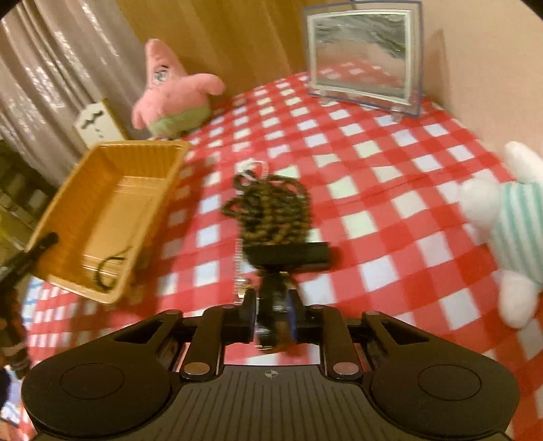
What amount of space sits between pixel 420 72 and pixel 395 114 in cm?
7.9

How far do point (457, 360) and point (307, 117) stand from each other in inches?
16.06

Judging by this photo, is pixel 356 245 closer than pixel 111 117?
Yes

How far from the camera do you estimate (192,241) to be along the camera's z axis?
302mm

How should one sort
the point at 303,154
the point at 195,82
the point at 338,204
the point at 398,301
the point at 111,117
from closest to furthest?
the point at 398,301 → the point at 338,204 → the point at 303,154 → the point at 195,82 → the point at 111,117

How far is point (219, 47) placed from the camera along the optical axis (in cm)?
46.9

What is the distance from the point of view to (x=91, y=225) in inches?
14.34

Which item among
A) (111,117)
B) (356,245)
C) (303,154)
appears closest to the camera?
(356,245)

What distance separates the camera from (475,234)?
0.568 ft

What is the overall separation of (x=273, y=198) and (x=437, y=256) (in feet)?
0.554

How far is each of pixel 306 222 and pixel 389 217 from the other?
0.267 ft

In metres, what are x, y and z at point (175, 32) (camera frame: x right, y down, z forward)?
(-0.221, -0.468, 0.420)

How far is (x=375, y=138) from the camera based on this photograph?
29.7 centimetres

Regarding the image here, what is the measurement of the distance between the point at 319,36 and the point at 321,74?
7.3 centimetres

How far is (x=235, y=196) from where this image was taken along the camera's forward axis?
32.4cm

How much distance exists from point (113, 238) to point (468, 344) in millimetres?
456

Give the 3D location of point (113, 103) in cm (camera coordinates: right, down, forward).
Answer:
(-97.8, -81.4, 120.4)

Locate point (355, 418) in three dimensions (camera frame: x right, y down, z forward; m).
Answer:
(0.017, 0.037, 0.040)

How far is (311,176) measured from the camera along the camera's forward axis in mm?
292

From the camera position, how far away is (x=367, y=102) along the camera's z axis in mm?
338

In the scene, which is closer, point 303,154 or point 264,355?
point 264,355

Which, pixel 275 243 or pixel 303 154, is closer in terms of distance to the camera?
pixel 275 243

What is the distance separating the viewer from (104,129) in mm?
1250
